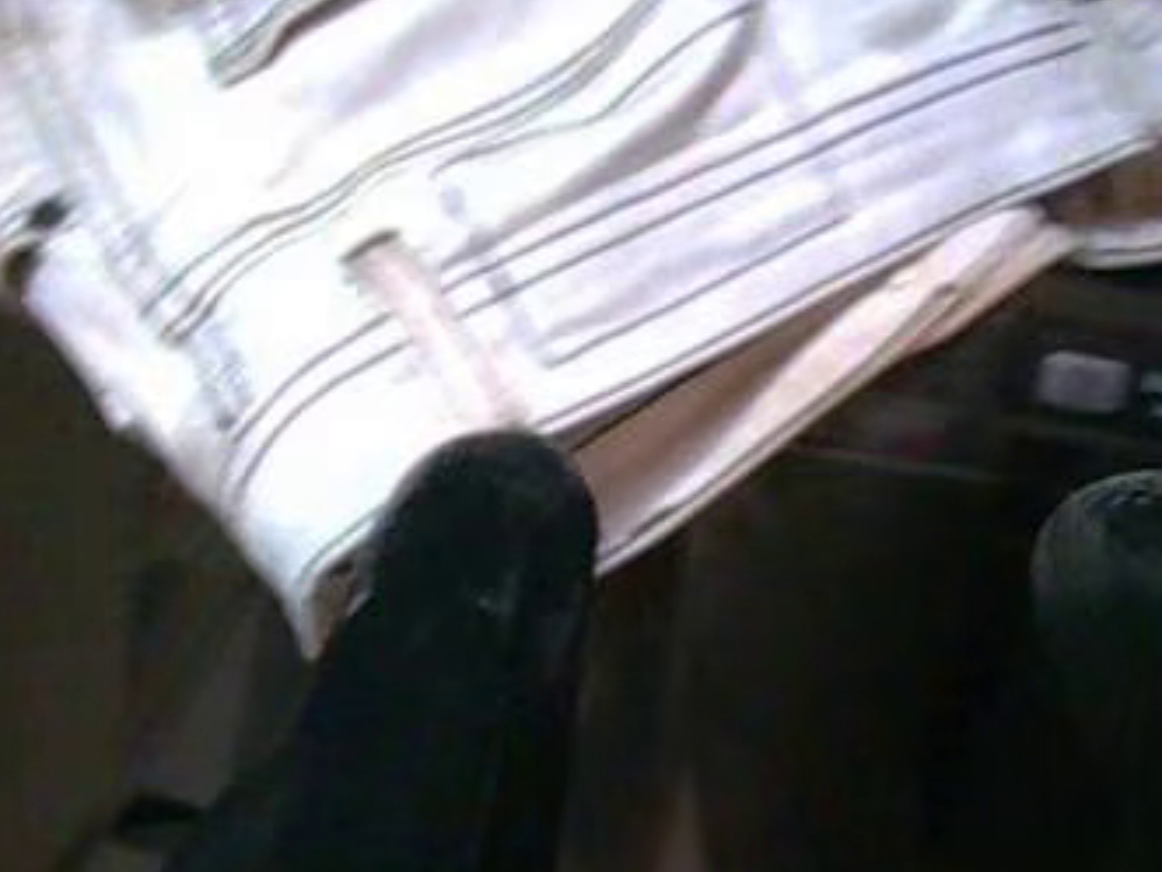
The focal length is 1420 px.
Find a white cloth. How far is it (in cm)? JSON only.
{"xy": [600, 78], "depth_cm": 25.5}
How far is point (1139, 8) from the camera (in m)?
0.302
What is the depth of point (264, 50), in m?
0.258
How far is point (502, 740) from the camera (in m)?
0.066
